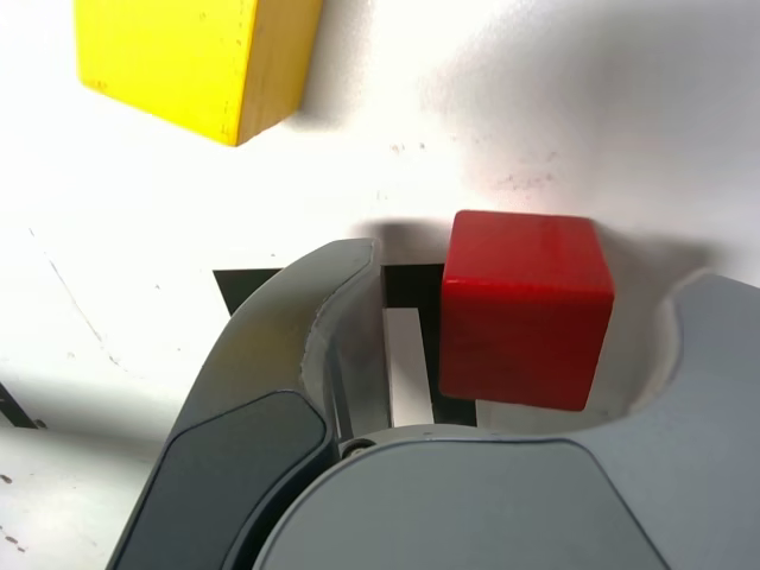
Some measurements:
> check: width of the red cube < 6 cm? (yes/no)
Yes
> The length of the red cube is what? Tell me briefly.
Somewhere around 5.4 cm.
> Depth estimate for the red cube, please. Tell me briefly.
About 10.6 cm.
